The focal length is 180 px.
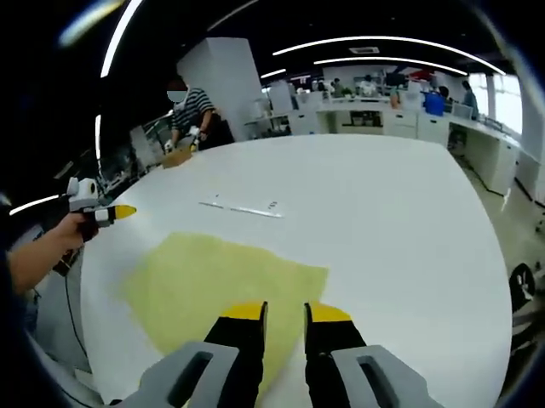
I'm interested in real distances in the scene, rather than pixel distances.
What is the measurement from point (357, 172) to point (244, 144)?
74.9cm

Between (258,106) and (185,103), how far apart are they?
1268mm

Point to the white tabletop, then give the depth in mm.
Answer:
(375, 221), 275 mm

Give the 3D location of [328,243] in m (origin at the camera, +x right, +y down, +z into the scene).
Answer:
(0.073, 0.042, 0.267)

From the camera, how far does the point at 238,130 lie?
2.43 meters

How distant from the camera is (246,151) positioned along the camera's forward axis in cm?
82.8

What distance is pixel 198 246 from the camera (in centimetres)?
33.2

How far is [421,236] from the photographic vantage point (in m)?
0.22

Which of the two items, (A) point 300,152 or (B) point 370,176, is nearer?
(B) point 370,176

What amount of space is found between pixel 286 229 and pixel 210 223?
7.50 inches

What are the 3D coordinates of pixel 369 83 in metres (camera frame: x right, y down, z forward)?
(2.284, -3.406, 3.286)

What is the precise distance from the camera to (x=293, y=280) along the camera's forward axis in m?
0.23

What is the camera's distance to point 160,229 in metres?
0.44

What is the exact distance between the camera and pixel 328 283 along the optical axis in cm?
21.2

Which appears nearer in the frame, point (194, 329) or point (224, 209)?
point (194, 329)

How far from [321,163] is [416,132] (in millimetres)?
1708

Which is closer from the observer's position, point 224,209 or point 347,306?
point 347,306

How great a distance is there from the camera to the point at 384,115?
146.2cm
